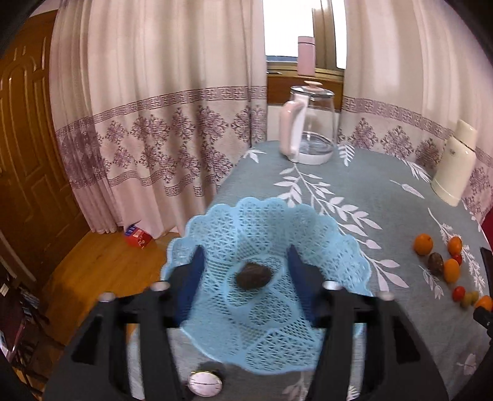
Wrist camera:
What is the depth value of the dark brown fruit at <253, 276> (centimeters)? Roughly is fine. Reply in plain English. The dark brown fruit at <253, 276> has a depth from the camera of 20 centimeters.
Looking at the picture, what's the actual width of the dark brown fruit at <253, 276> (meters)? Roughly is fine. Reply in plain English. The dark brown fruit at <253, 276> has a width of 0.04 meters.
